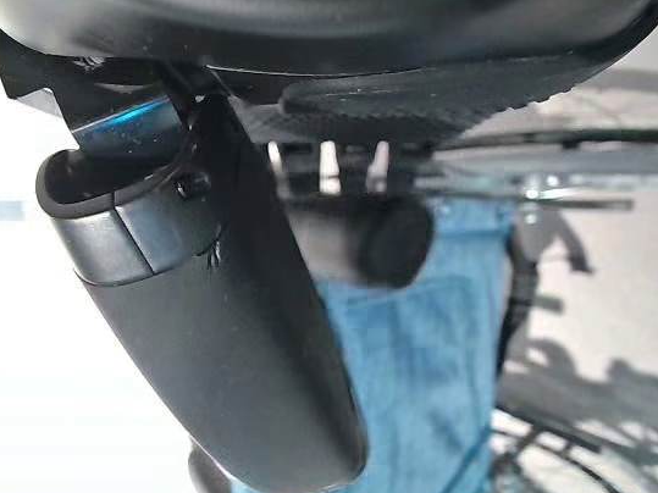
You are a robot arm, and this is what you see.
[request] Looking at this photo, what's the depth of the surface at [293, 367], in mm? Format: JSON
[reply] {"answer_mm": 72}
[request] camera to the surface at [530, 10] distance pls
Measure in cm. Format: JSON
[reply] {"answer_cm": 4.7}
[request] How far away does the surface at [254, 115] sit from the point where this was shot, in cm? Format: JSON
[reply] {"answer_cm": 7.2}
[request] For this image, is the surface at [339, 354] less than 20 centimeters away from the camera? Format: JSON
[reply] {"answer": true}
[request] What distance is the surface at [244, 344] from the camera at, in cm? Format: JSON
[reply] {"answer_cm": 6.7}
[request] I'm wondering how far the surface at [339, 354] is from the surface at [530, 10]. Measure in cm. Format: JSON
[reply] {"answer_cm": 6.8}
